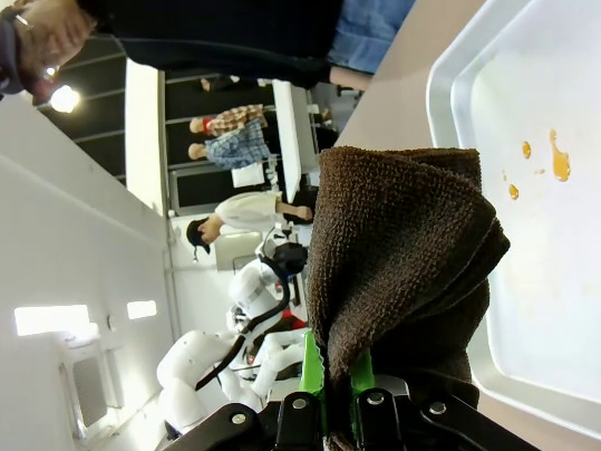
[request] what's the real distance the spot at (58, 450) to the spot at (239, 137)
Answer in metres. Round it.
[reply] 3.4 metres
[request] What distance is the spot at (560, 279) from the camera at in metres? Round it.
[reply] 0.3 metres
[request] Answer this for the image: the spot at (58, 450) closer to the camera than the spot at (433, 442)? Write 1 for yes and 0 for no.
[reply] 0
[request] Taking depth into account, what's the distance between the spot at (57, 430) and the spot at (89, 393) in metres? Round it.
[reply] 0.6 metres
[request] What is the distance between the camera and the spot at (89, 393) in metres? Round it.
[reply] 2.6 metres
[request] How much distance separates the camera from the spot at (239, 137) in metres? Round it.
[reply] 4.3 metres
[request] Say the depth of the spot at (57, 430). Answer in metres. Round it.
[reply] 2.0 metres
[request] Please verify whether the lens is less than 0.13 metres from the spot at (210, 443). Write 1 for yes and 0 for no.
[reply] 1
